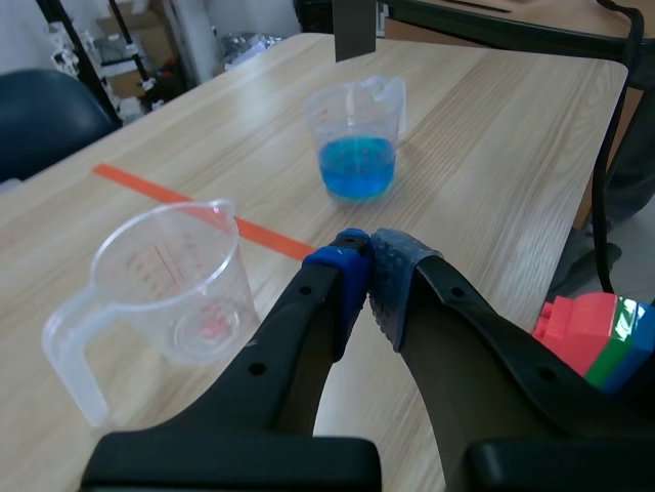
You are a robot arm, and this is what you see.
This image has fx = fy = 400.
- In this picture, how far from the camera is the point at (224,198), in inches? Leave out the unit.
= 17.1
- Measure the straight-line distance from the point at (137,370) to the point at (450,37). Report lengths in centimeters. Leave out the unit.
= 89.6
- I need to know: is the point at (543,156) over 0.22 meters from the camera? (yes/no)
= yes
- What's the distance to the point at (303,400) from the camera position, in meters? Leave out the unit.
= 0.076
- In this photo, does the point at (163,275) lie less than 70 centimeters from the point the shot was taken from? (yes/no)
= yes
